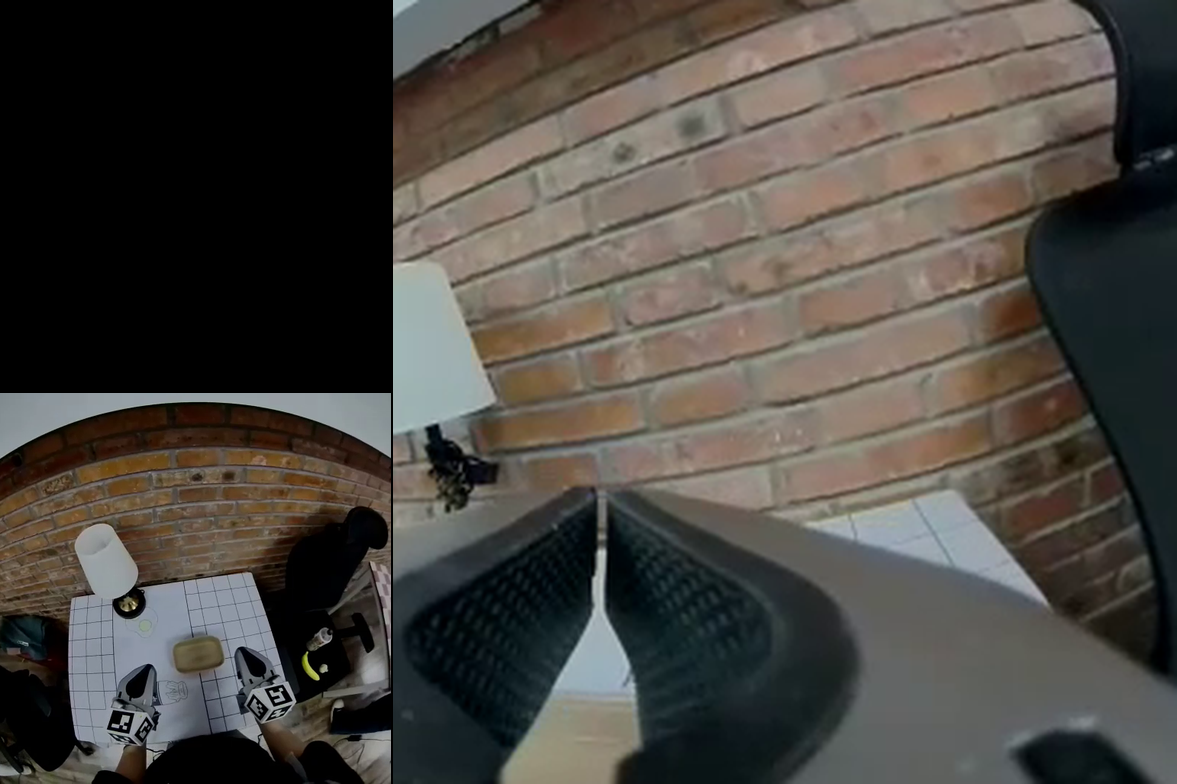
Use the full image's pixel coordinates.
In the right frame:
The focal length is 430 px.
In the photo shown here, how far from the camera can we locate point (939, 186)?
18.12 inches

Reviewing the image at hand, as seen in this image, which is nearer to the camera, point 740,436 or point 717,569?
point 717,569

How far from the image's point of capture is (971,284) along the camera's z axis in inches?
19.03

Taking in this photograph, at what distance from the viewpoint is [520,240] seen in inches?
16.94

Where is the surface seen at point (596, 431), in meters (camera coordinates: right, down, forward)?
(-0.215, 0.053, 0.489)

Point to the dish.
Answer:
(570, 747)

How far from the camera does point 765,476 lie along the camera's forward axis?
0.514 m

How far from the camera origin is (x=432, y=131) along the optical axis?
380 mm

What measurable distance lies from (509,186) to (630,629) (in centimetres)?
52.6

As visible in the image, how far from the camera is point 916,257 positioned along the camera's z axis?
0.472m

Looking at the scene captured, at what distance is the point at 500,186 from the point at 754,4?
1.269ft

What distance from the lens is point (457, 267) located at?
0.430 metres

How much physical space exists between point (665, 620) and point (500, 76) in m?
0.618

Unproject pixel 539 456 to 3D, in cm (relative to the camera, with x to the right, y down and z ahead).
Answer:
(-29.5, 9.4, 49.3)

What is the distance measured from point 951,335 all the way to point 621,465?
0.390 meters

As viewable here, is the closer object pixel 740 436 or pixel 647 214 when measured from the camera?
pixel 647 214

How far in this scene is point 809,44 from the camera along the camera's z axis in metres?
0.411
